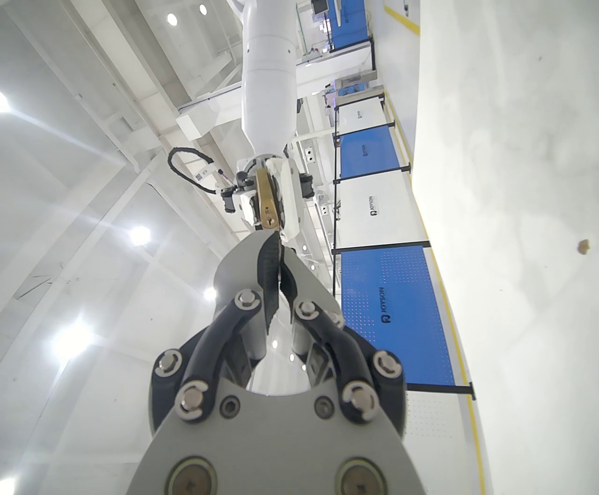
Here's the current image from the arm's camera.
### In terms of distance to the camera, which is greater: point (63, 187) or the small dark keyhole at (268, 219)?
Comparing how far point (63, 187) and the small dark keyhole at (268, 219) are from the camera, the farther is point (63, 187).

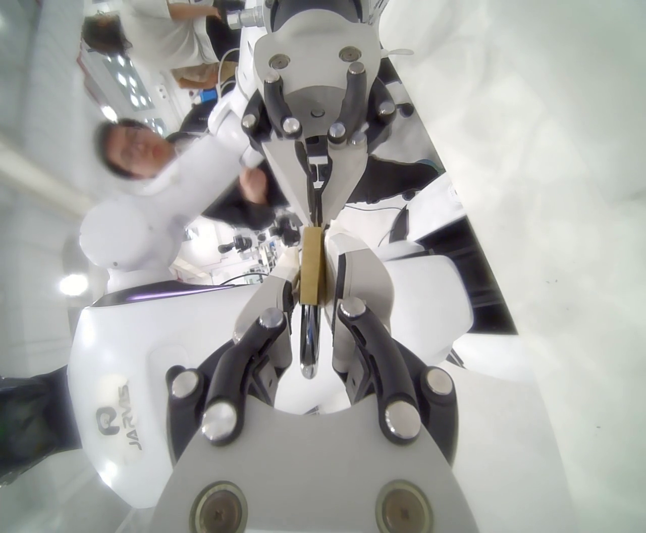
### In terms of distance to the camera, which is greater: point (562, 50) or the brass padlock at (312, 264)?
Comparing how far point (562, 50) and the brass padlock at (312, 264) are from the camera, the farther is point (562, 50).

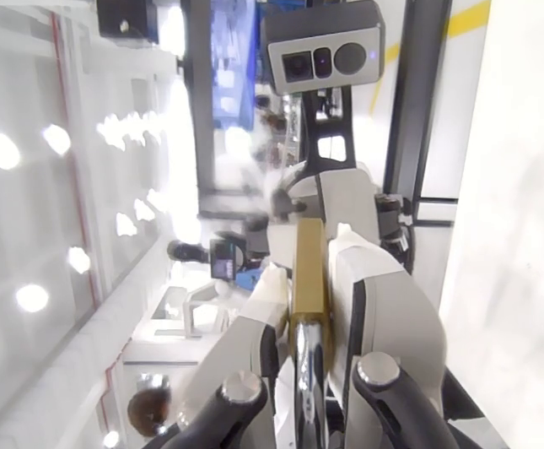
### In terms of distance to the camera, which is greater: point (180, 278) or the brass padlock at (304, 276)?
Comparing how far point (180, 278) and the brass padlock at (304, 276) are from the camera, the farther is point (180, 278).

